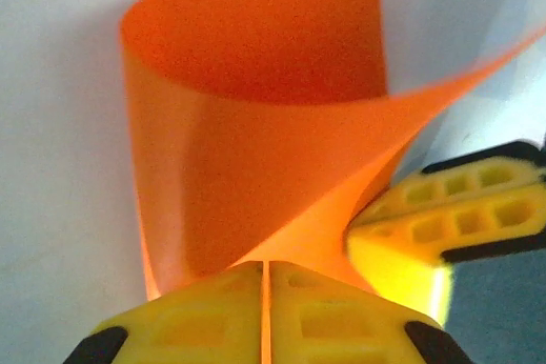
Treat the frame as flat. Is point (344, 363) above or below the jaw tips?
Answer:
In the frame, point (344, 363) is below the jaw tips.
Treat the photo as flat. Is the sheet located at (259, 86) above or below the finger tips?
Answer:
In the photo, the sheet located at (259, 86) is above the finger tips.
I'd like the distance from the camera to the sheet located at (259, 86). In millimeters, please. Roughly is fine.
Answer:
Looks like 98 mm.
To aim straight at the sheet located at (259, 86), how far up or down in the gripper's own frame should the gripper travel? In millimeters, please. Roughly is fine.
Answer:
Shift 38 mm up to line up.
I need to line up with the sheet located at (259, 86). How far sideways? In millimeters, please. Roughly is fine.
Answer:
2 mm left, more or less.
